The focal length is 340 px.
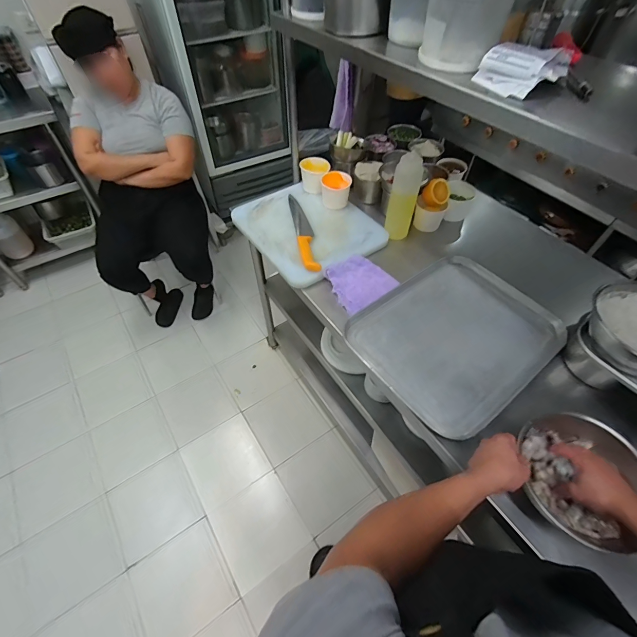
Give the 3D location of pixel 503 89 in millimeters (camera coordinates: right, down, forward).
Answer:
(275, -341, 506)

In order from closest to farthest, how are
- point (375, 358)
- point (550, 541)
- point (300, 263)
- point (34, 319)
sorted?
point (550, 541)
point (375, 358)
point (300, 263)
point (34, 319)

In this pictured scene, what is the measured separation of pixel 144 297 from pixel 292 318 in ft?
3.249

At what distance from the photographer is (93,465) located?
54.32 inches

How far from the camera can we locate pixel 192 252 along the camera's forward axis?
5.233 ft

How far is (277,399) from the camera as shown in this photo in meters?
1.587

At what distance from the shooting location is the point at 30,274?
1.881 metres

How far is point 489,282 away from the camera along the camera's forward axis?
2.977 ft

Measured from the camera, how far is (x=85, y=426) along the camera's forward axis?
1.486 m

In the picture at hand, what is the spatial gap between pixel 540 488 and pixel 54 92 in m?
2.382

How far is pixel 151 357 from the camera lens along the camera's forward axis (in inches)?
67.65

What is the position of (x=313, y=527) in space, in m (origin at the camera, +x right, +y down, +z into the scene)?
(-0.019, 0.802, 1.302)

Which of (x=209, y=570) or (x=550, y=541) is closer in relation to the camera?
(x=550, y=541)

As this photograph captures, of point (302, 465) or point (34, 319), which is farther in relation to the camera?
point (34, 319)

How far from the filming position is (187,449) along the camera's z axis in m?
1.447

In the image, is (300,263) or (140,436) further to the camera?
(140,436)

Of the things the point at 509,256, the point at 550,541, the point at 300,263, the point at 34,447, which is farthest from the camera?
the point at 34,447

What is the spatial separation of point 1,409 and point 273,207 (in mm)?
1612

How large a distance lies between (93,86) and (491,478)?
5.550 feet

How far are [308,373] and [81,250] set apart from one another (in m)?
1.536

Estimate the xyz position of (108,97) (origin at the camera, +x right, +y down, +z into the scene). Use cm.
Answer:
(-78.4, -82.4, 127.0)

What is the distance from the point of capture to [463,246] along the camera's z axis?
1.331m

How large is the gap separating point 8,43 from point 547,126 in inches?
85.96
